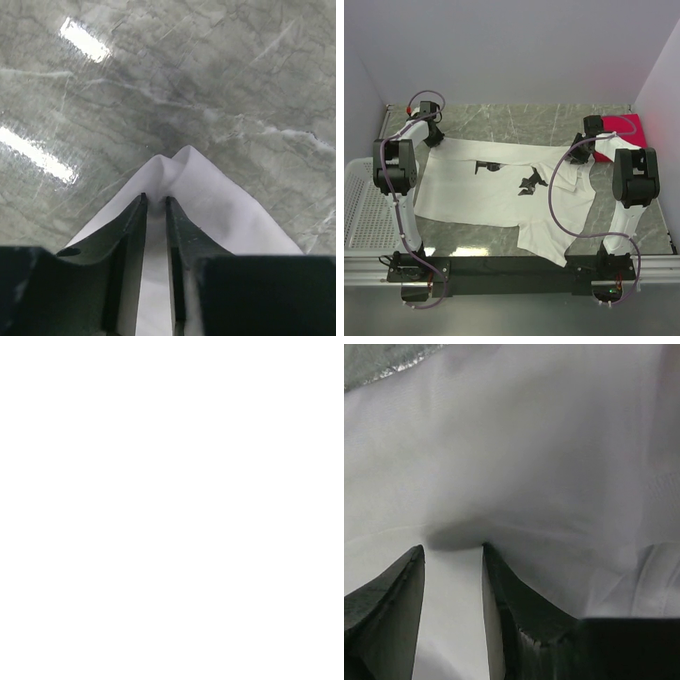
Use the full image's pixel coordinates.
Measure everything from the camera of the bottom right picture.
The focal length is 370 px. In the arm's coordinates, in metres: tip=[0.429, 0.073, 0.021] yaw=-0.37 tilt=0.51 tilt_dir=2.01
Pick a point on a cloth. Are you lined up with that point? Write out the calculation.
Cloth: at (486, 436)
Where the gripper would land: (457, 548)
Offset right in the image: about 0.013 m
Offset up in the image: about 0.050 m
Image right, in the arm's axes = (cos(yaw), sin(yaw)) = (cos(-0.37), sin(-0.37)) = (0.932, -0.362)
Image up, in the arm's axes = (-sin(yaw), cos(yaw)) = (0.362, 0.932)
Move = offset right * image right + offset up * image up = 0.013 * (0.932, -0.362) + 0.050 * (0.362, 0.932) = (0.030, 0.042) m
Target = tip + move = (0.429, 0.073) + (0.030, 0.042) = (0.459, 0.115) m
Length of the move = sqrt(0.030^2 + 0.042^2) = 0.052 m
Lined up (within 0.02 m)? 0.052 >= 0.02, so no
